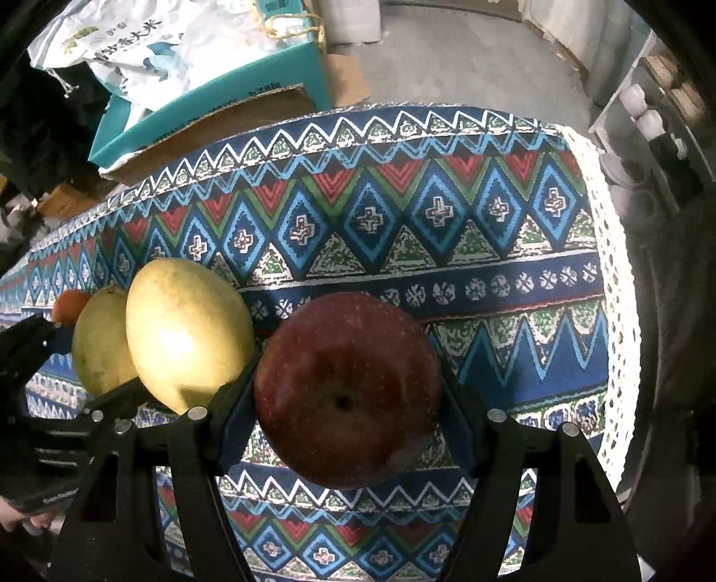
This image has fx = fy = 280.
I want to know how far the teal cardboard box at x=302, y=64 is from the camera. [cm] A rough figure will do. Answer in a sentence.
The teal cardboard box at x=302, y=64 sits about 22 cm away.
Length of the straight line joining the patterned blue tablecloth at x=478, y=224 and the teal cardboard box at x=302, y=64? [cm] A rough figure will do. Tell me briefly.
Roughly 26 cm.
